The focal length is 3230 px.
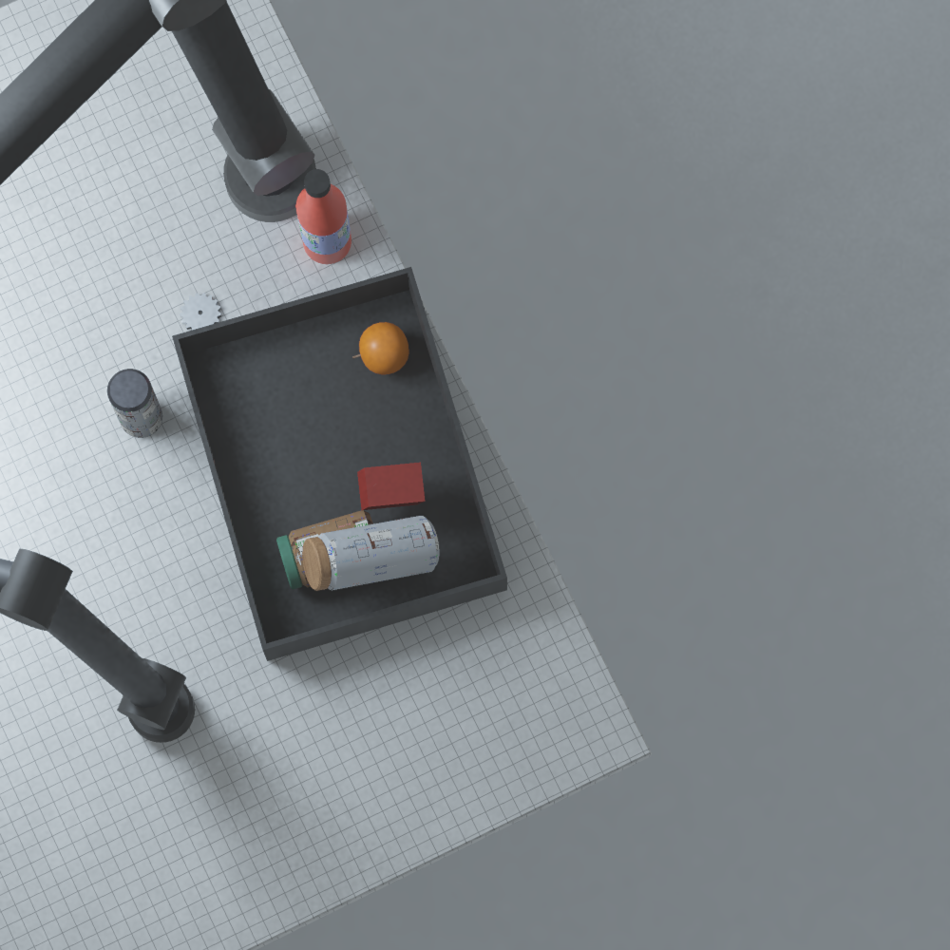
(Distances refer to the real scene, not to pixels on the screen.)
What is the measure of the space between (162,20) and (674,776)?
1733 millimetres

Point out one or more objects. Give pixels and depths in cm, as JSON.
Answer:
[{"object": "gear", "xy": [199, 307], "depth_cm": 396.0}, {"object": "block", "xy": [390, 485], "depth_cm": 380.8}]

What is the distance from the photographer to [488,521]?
382.6cm

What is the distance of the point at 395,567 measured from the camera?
3772 mm

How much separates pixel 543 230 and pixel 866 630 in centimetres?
76.0

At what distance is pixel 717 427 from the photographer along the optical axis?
472.2 centimetres

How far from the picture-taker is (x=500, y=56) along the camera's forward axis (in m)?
4.857

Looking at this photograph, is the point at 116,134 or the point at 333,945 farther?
the point at 333,945

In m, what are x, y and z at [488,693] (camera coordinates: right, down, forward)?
(0.016, 0.260, 3.855)

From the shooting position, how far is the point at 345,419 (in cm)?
393.1

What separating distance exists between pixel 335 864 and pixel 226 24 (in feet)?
3.360

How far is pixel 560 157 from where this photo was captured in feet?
15.813

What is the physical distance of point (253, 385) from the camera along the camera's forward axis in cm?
394.2

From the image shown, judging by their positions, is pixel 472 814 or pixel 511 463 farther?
pixel 511 463

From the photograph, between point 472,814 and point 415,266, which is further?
point 415,266

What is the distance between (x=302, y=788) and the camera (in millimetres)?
3830

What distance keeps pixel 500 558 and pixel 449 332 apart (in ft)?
3.261

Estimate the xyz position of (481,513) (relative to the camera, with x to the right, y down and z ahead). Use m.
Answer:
(0.007, 0.046, 3.845)
